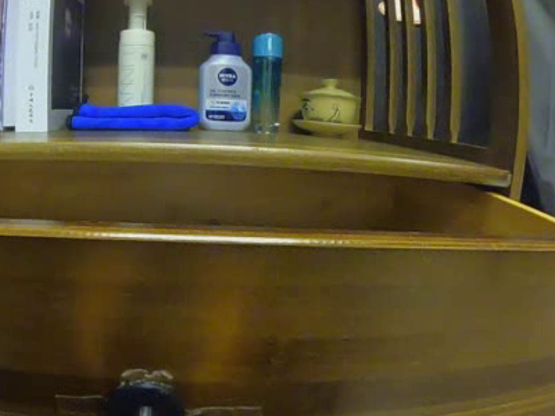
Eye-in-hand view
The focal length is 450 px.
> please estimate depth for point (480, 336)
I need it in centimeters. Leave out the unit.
17.5
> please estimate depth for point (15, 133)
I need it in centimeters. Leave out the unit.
36.6
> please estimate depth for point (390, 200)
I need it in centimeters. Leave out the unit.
47.4
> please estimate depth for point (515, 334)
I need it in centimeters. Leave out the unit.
18.0
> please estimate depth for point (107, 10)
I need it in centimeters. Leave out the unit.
56.6
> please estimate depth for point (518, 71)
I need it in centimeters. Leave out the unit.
31.5
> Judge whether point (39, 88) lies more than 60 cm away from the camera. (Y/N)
N.
